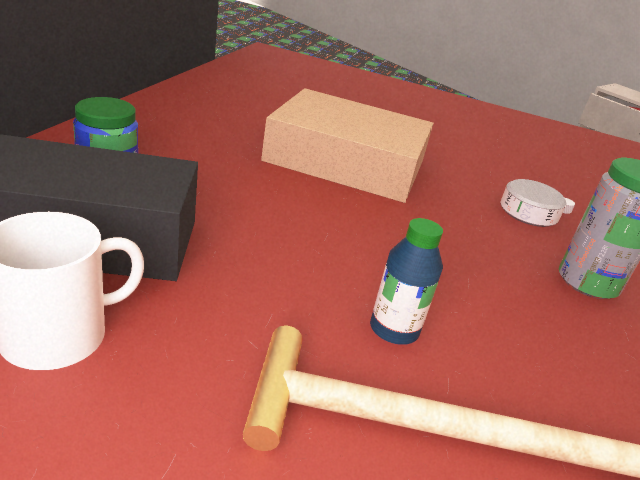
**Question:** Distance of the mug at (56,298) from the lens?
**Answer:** around 0.410 meters

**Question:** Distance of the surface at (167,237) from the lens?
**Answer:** around 0.531 meters

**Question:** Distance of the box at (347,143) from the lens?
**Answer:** around 0.771 meters

